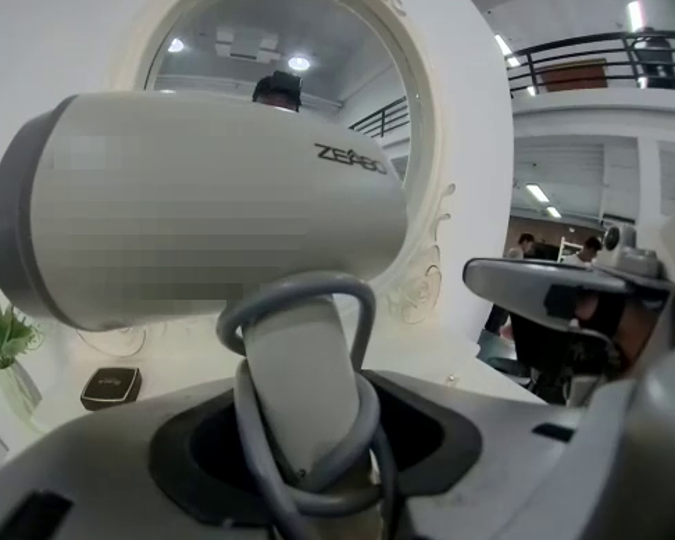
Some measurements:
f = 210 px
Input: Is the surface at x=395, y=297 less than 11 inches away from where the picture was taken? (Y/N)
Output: N
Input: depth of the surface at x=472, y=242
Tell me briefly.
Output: The depth of the surface at x=472, y=242 is 20.3 inches.
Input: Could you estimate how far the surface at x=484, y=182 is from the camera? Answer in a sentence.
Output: The picture puts the surface at x=484, y=182 at a depth of 19.3 inches.
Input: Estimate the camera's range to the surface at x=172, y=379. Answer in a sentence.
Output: The z-distance from the camera to the surface at x=172, y=379 is 8.5 inches.
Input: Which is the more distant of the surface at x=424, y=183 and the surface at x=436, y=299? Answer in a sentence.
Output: As for the surface at x=424, y=183 and the surface at x=436, y=299, the farther away is the surface at x=436, y=299.
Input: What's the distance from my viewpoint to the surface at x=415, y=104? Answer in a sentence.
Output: From the lens, the surface at x=415, y=104 is about 13.4 inches away.
